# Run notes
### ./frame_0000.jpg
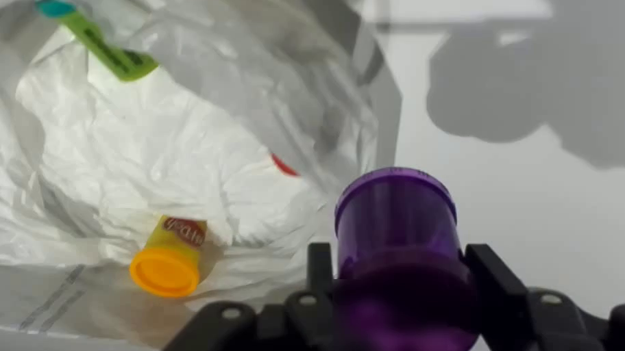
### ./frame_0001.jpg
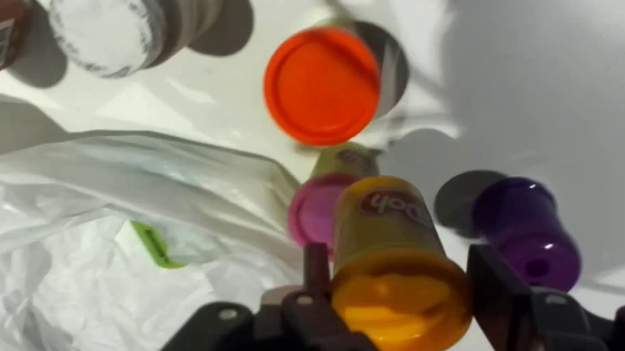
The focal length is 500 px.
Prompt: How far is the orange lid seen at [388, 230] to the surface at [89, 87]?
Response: Straight-line distance, the orange lid seen at [388, 230] to the surface at [89, 87]: 216 mm.

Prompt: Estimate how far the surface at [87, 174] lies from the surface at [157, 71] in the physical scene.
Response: The surface at [157, 71] and the surface at [87, 174] sit about 72 mm from each other.

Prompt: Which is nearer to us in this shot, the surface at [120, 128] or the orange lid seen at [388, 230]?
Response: Checking the surface at [120, 128] against the orange lid seen at [388, 230], the one with less depth is the orange lid seen at [388, 230].

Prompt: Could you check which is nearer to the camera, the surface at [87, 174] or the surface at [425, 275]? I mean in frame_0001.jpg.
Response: Of the surface at [87, 174] and the surface at [425, 275], the lower depth value goes to the surface at [425, 275].

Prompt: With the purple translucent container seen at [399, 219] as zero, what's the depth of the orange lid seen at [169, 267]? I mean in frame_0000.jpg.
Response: The offset in depth of the orange lid seen at [169, 267] relative to the purple translucent container seen at [399, 219] is 214 mm.

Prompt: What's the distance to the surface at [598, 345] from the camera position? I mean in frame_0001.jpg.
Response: The range from the camera to the surface at [598, 345] is 97 mm.

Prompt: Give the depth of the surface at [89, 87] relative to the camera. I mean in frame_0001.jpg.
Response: The range from the camera to the surface at [89, 87] is 298 mm.

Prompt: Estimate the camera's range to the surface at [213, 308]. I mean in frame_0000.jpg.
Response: The picture puts the surface at [213, 308] at a depth of 116 mm.

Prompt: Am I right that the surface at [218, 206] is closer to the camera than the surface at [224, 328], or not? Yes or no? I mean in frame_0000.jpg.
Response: no

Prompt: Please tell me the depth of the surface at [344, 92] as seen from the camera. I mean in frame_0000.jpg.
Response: The surface at [344, 92] appears at a camera distance of 269 mm.

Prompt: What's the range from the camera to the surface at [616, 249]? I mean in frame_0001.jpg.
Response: From the look of it, the surface at [616, 249] is 301 mm from the camera.

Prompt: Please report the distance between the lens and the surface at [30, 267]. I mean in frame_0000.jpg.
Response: The range from the camera to the surface at [30, 267] is 378 mm.

